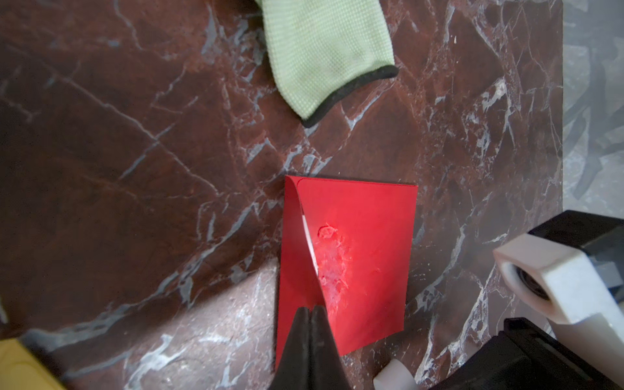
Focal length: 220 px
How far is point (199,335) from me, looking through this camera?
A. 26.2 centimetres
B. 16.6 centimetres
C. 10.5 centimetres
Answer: C
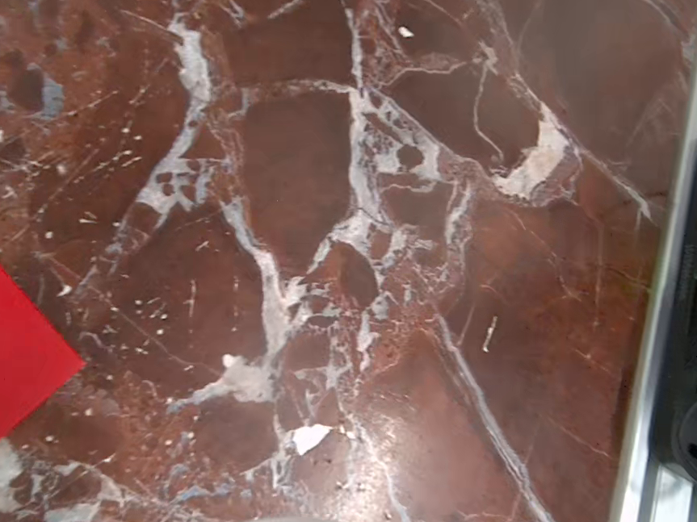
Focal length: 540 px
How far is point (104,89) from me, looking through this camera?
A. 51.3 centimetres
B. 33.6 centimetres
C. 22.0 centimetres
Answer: C
